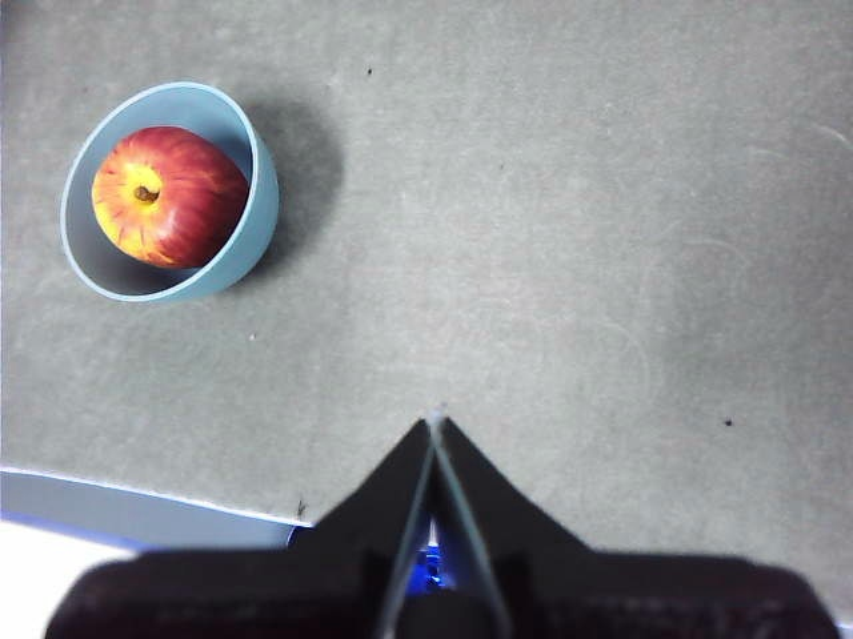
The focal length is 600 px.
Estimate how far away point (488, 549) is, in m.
0.08
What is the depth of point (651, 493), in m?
0.27
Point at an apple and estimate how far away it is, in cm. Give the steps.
Location: (169, 193)
Opposite edges: (131, 255), (203, 139)
Size in the image = sqrt((203 - 131)^2 + (255 - 139)^2) = 137 px
Real size ≈ 7.1 cm
Distance from the camera = focal length * real size / size in the image = 600 * 7.1 / 137 = 31.1 cm
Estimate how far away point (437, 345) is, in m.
0.31
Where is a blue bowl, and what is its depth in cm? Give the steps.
Location: (203, 109)
Opposite edges: (63, 196), (277, 186)
Size in the image = sqrt((277 - 63)^2 + (196 - 186)^2) = 214 px
Real size ≈ 11.8 cm
Distance from the camera = focal length * real size / size in the image = 600 * 11.8 / 214 = 33.1 cm
